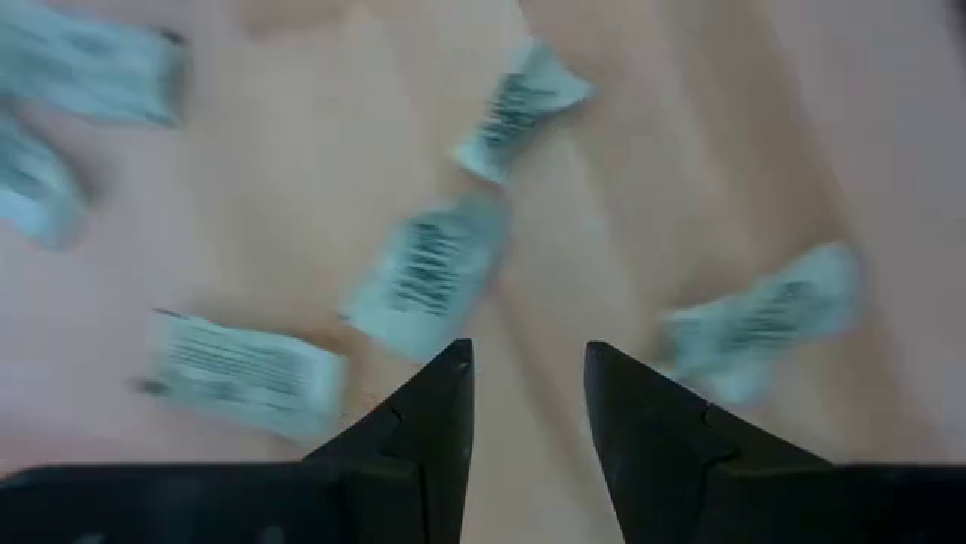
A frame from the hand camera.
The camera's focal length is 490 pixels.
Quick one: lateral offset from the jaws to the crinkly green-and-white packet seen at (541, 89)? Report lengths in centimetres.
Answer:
0.7cm to the right.
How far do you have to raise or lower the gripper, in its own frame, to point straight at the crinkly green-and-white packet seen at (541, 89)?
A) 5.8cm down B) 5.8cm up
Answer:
B
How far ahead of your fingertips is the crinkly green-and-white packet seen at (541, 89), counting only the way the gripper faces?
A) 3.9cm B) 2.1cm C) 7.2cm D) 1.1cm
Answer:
C
